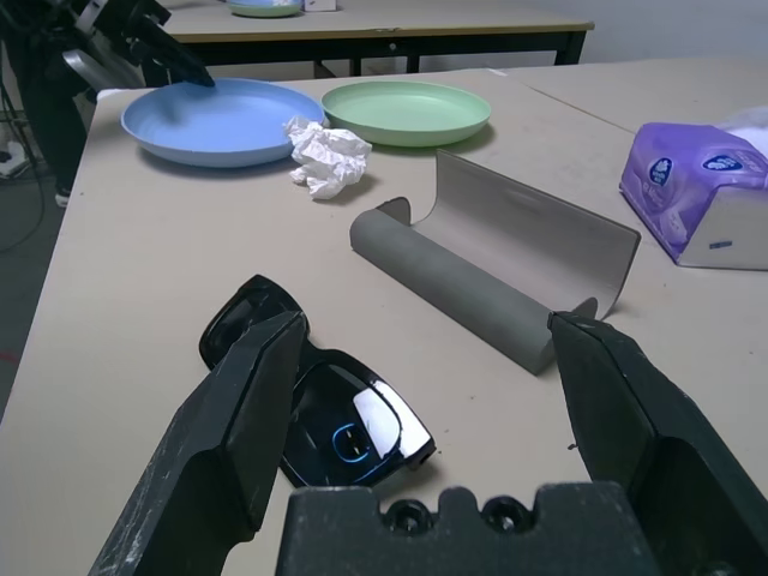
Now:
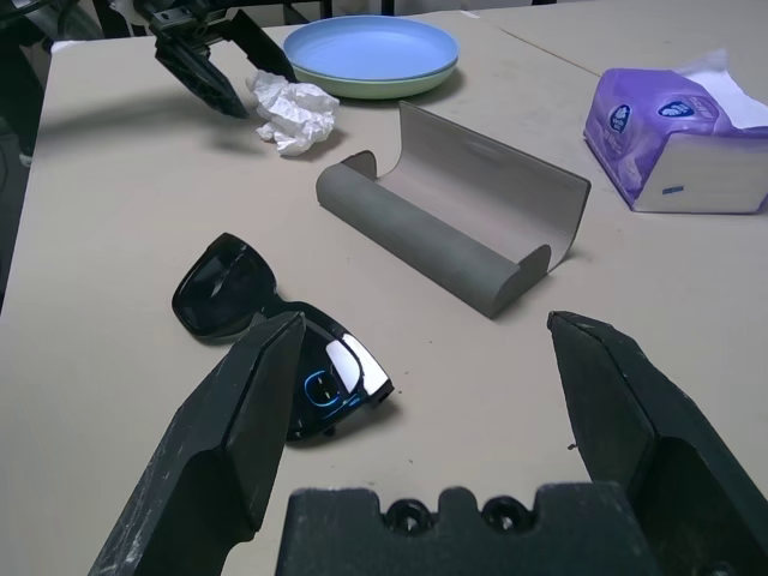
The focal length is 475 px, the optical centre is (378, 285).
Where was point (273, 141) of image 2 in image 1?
[305, 184]
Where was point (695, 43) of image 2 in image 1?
[724, 103]
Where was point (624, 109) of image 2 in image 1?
[665, 162]
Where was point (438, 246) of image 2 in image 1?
[479, 296]
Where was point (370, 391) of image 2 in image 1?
[409, 451]
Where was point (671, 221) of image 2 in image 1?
[720, 277]
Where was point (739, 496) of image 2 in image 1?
on the gripper
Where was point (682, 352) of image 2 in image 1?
[750, 420]
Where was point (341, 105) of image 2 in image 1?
[374, 150]
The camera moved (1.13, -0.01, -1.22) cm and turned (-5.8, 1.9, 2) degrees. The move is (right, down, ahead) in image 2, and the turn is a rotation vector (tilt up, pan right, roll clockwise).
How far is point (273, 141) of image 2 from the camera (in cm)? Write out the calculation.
In image 1: (305, 184)
Lens distortion: small
With the camera's turn undone = (305, 184) rotated by (5.8, -1.9, -2) degrees = (282, 135)
Disparity in x = 282 - 273 = 9 px, too small to triangulate
Depth by eye ~ 39.9 cm
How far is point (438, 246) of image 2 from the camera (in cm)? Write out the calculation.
In image 1: (479, 296)
Lens distortion: small
With the camera's turn undone = (479, 296) rotated by (5.8, -1.9, -2) degrees = (462, 245)
Disparity in x = 462 - 438 = 24 px
Pixels from centre = 462 - 378 = 84 px
Depth = (focal length * move right - pixels from centre * move ahead) / disparity = (475 * 1.13 - 84 * (-1.22)) / 24 = (536.75 - (-102.48)) / 24 = 639.23 / 24 = 26.6 cm
